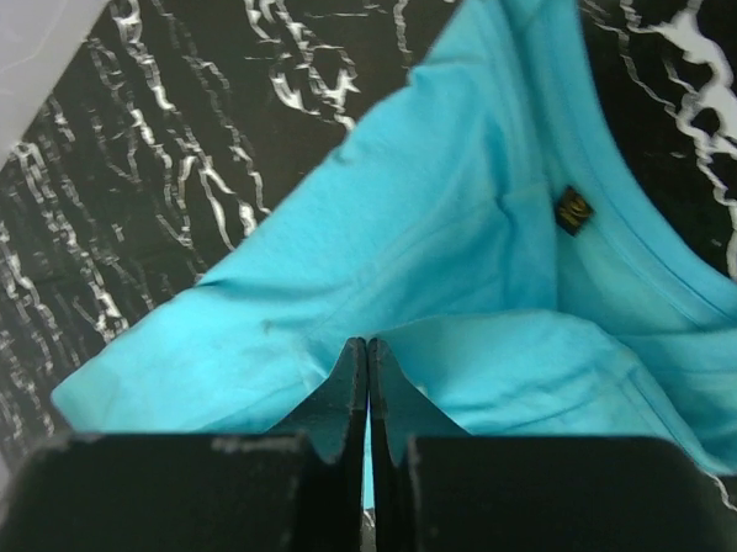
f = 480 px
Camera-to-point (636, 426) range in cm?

19.5 centimeters.

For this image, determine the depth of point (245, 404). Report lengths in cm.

38.1 centimeters.

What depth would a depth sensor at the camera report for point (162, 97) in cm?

34.1 centimeters.

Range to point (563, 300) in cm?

22.5 centimeters.

